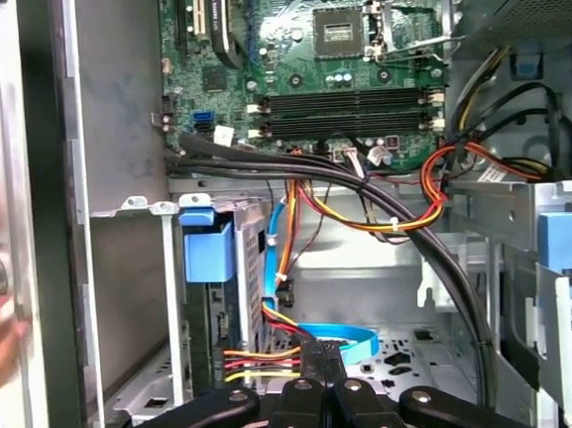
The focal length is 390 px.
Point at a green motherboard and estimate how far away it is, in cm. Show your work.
Pixel: (297, 83)
Edges: (162, 65), (443, 65)
Size in the image = 443 - 162 = 281 px
Real size ~ 24.2 cm
Distance from the camera = focal length * real size / size in the image = 390 * 24.2 / 281 = 33.6 cm
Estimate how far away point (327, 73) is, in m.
0.335
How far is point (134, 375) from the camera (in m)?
0.271
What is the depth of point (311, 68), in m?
0.336
